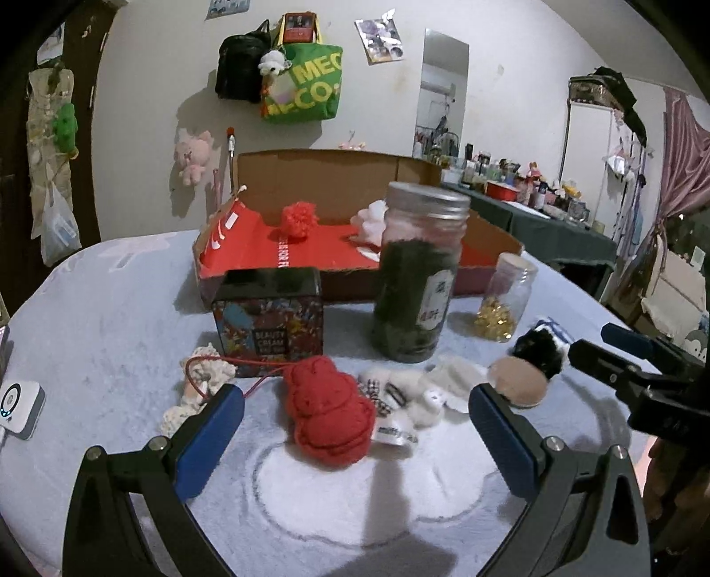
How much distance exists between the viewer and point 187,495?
0.054 meters

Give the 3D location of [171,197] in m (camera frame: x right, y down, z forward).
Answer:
(-0.916, -0.546, 1.047)

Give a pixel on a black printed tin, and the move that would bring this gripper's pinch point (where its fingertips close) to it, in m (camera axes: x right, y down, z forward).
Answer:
(268, 319), offset (-0.052, -0.027, 0.027)

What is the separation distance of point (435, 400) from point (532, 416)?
0.088m

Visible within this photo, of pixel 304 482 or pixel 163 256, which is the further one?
pixel 163 256

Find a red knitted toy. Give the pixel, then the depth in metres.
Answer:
(328, 412), 0.133 metres

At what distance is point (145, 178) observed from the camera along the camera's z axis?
0.941 m

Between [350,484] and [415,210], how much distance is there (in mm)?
158

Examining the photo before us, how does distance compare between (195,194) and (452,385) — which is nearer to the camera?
(452,385)

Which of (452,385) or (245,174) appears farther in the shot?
(245,174)

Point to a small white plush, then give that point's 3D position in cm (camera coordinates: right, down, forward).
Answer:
[401, 386], at (3.0, 5.2, 17.2)

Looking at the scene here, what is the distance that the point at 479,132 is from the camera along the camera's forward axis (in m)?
1.231

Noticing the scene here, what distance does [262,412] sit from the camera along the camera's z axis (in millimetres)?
156

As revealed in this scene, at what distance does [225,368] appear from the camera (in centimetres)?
15.4

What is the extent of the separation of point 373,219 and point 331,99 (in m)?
0.887

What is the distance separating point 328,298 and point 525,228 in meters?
0.918

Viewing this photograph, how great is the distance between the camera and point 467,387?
0.171 metres

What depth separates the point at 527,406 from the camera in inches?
6.45

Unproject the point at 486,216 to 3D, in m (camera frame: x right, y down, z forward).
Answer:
(0.507, -0.354, 0.929)

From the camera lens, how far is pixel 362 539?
0.314ft
